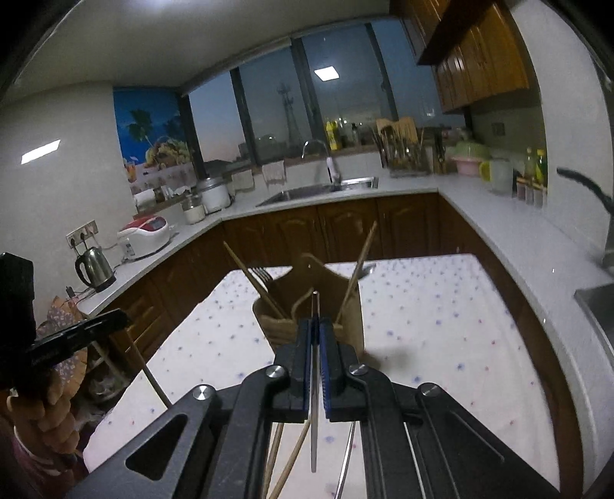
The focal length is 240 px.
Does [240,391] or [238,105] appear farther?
[238,105]

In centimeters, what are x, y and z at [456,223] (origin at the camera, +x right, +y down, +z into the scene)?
(62.0, -17.1, 86.8)

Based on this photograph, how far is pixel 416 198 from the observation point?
1181 millimetres

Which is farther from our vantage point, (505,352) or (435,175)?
(435,175)

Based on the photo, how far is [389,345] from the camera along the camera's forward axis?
0.382 meters

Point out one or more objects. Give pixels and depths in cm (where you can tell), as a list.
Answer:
- holder (279, 327): 34.0 cm
- kettle (93, 267)
- rice cooker (143, 234): 106.2 cm
- metal chopstick (314, 403)
- fork (262, 275)

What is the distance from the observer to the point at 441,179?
1.264 meters

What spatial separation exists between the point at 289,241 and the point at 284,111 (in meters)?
1.229

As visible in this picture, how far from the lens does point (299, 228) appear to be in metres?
1.470

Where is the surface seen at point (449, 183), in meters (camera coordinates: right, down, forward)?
(0.795, -0.463, 1.145)

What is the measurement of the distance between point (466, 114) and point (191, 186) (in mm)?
2654

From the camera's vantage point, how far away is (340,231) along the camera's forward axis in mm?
1409

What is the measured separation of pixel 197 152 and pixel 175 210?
81.1cm

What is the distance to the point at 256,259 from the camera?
1.686 m

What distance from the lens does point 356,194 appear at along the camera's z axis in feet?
4.164

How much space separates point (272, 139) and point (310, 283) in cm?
198.0

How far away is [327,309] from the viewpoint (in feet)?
1.185

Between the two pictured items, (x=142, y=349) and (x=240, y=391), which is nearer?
(x=240, y=391)
